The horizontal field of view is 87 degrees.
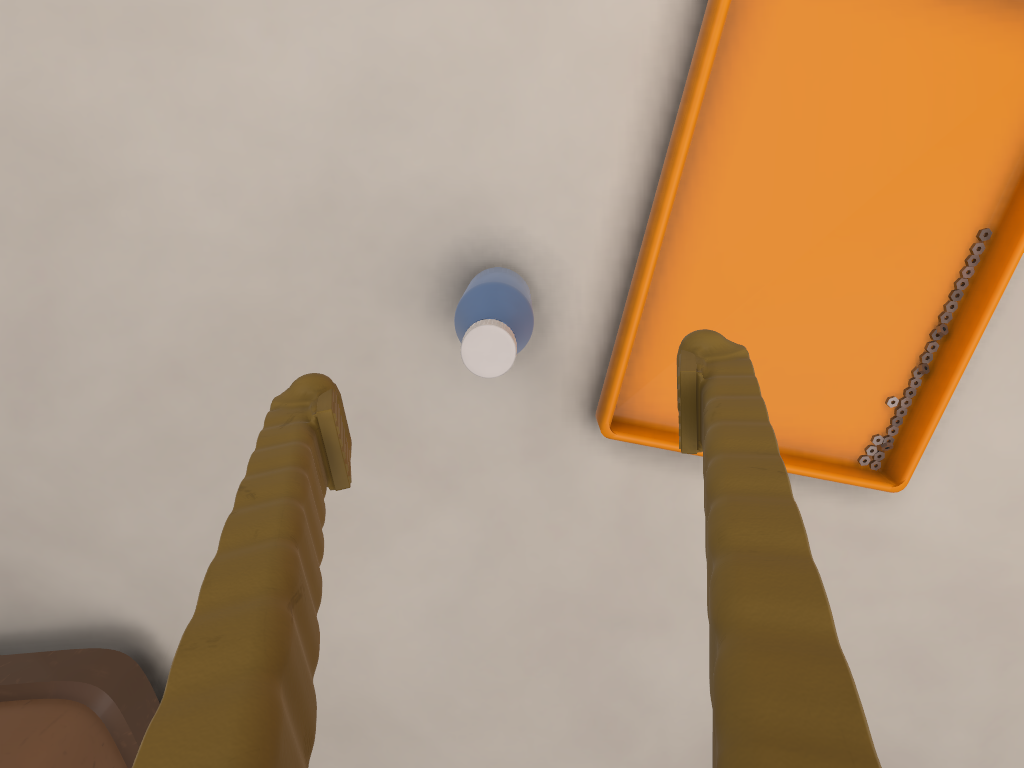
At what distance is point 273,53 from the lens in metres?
0.430

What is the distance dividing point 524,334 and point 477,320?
4.3cm

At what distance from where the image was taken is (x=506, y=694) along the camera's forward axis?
647 millimetres

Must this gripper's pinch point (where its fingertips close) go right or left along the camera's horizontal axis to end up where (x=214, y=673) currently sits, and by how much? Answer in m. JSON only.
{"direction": "left", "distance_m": 0.046}

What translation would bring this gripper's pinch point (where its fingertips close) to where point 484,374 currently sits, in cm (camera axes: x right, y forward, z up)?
(-1.6, 9.3, 1.1)

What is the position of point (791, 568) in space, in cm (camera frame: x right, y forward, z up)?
(4.8, 9.1, -3.1)

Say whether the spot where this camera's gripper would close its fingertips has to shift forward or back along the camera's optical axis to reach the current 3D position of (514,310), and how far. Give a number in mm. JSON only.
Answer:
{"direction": "forward", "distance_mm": 135}

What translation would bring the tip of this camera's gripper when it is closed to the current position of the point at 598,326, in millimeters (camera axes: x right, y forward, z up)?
(82, 266, 59)

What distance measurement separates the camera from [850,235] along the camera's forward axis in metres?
0.463

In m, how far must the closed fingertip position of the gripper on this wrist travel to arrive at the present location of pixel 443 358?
0.286

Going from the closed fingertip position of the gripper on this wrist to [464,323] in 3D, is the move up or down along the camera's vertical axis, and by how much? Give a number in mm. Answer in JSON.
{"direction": "up", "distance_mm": 46}

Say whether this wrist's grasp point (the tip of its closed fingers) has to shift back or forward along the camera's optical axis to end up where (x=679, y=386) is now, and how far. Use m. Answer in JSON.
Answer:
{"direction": "back", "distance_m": 0.040}

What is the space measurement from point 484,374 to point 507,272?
0.510ft

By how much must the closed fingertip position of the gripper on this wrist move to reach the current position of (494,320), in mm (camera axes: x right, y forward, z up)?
(-10, 94, 44)

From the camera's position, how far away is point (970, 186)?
450 mm

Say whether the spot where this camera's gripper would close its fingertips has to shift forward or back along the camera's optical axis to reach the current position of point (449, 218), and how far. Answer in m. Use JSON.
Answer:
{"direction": "forward", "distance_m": 0.236}

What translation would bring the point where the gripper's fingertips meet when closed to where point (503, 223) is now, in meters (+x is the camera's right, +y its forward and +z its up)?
(-0.006, 0.237, 0.146)

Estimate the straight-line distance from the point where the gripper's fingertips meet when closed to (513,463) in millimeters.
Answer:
322

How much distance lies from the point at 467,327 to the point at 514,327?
0.032 metres

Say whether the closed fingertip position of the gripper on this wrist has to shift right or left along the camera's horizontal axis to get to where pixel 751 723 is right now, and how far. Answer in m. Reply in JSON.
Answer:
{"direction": "right", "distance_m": 0.031}
